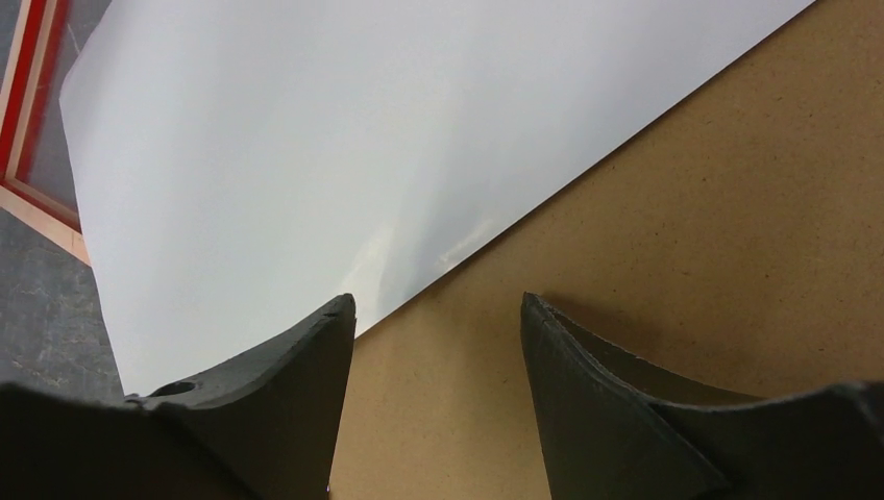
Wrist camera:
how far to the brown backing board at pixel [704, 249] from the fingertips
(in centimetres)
I'd put it at 8.2 centimetres.

